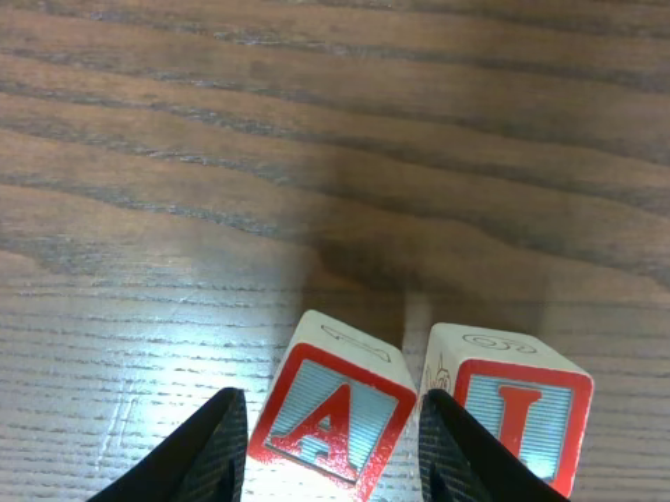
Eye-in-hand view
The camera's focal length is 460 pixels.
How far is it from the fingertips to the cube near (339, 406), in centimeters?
0.4 centimeters
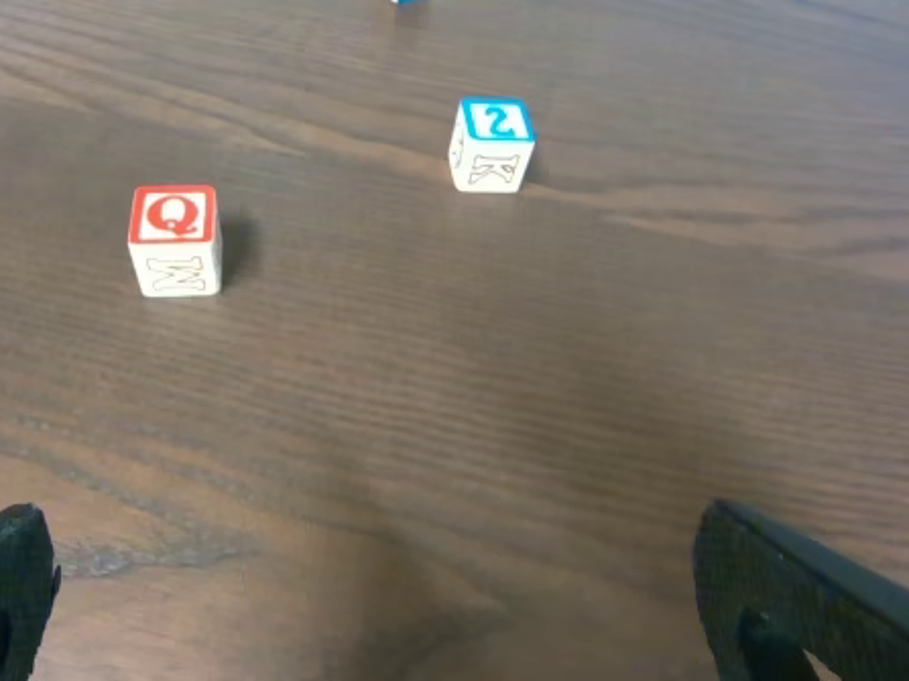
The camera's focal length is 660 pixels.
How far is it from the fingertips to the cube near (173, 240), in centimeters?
16.6 centimeters
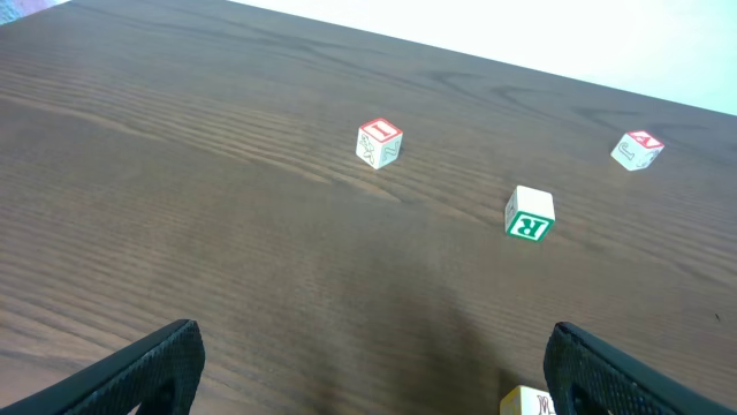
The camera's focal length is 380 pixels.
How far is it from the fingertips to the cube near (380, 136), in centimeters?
25.7 centimeters
